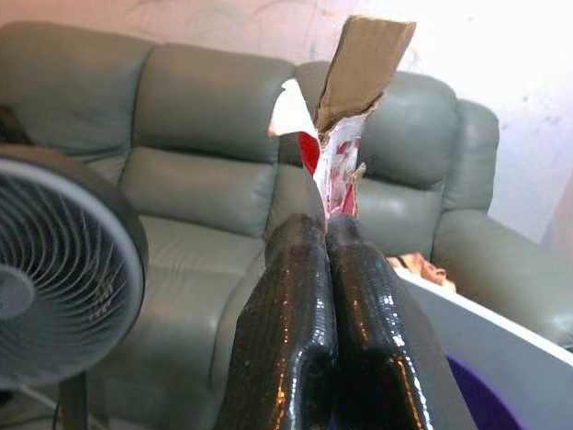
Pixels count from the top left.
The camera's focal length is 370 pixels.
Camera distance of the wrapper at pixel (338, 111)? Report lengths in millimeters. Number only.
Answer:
110
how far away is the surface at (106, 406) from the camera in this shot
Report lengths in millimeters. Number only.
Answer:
835
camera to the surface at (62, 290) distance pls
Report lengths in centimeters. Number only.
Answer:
39.7
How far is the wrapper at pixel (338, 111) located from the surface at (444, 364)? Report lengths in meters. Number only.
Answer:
0.075
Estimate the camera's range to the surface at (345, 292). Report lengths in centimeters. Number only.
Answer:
6.5
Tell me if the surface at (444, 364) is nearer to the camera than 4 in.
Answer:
Yes
